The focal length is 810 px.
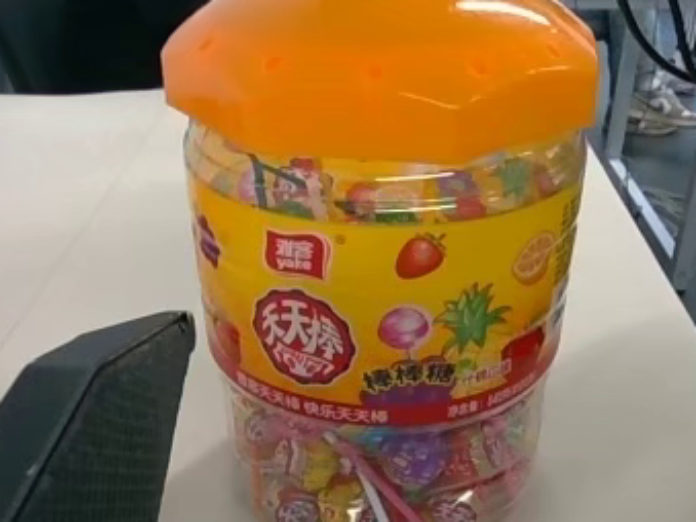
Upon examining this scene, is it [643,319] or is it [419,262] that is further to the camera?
[643,319]

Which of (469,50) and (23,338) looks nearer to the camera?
(469,50)

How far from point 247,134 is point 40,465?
17.1 centimetres

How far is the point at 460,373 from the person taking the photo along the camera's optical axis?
0.24 m

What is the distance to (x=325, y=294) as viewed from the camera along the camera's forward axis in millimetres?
231

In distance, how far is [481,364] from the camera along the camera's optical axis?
9.56 inches

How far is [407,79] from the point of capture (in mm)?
211

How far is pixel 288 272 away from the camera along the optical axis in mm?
233

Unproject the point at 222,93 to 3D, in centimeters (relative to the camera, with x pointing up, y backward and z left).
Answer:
(4.7, -23.4, 3.5)

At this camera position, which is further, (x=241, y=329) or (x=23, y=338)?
(x=23, y=338)

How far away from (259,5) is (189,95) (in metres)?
0.03

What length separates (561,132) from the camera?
223 millimetres

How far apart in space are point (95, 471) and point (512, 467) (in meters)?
0.24

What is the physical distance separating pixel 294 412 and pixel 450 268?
0.07m

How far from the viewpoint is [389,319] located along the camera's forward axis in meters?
0.23

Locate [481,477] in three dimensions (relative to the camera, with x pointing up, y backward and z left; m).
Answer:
(-0.075, -0.275, -0.046)

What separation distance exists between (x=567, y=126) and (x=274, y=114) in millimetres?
81

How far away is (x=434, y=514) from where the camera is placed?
0.28 metres

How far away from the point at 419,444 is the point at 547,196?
0.09m

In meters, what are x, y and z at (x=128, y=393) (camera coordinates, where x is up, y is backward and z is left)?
(-0.013, -0.081, 0.021)

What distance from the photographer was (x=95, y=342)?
85 millimetres
